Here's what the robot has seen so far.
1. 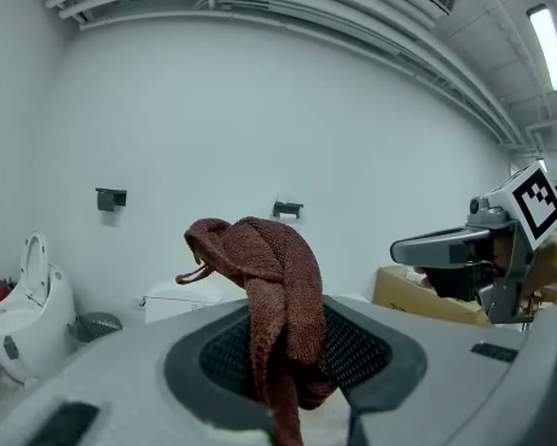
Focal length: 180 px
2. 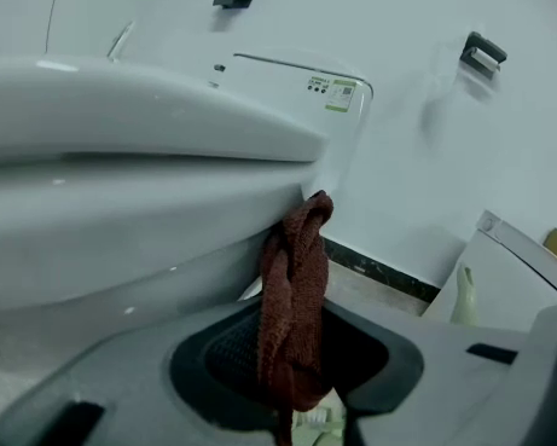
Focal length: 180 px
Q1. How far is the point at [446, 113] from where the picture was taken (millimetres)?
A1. 446

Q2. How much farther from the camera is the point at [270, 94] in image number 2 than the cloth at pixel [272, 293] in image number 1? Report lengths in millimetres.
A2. 269

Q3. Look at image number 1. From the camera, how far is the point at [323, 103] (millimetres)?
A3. 1130

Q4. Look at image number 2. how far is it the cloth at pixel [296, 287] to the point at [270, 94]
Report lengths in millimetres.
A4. 424

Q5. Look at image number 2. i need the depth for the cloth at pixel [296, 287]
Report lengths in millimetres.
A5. 92

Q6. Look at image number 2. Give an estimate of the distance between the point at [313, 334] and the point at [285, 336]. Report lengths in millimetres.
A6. 14

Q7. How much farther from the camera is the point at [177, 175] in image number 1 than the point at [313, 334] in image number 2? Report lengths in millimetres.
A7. 948

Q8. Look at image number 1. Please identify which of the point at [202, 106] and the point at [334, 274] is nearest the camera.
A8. point at [202, 106]

